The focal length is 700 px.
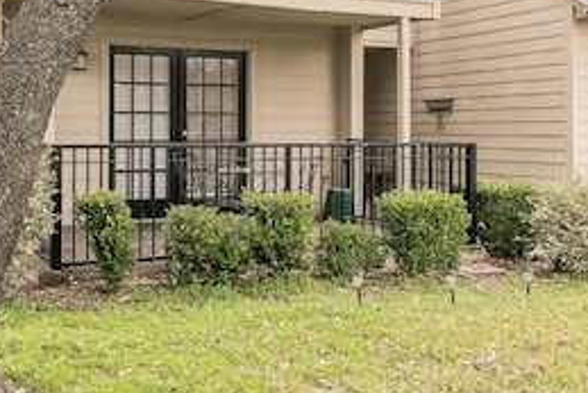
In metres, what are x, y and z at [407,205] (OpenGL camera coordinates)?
(1.02, -0.06, -7.04)

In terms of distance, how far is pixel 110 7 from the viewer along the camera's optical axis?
7.81 meters

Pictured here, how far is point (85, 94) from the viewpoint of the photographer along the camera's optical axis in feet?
26.4

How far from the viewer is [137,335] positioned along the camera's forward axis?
4791 mm

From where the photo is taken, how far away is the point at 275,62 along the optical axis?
31.2 feet

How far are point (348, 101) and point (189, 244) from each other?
4.46 meters

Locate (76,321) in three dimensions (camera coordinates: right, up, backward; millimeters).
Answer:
(-1601, -907, -5040)

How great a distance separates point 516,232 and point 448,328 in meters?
2.92

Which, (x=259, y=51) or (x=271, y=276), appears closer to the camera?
(x=271, y=276)

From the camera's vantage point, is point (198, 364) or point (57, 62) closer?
point (57, 62)

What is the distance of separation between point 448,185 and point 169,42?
3714 millimetres

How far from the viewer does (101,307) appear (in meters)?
5.51

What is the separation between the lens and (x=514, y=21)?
32.7 feet

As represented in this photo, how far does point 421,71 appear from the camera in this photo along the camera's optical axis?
11.3m

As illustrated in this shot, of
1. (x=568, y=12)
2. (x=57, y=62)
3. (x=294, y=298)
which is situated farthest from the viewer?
(x=568, y=12)

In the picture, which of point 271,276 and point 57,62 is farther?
point 271,276

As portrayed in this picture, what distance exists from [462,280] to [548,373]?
8.62 feet

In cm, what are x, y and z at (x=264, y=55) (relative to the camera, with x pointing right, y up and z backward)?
(-43, 191, -940)

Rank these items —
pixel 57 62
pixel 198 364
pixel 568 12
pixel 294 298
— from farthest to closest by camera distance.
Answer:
pixel 568 12
pixel 294 298
pixel 198 364
pixel 57 62

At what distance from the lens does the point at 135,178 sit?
874 centimetres

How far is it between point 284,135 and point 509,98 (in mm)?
3068

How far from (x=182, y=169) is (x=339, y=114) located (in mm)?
3144

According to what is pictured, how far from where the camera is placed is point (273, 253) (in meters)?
6.45
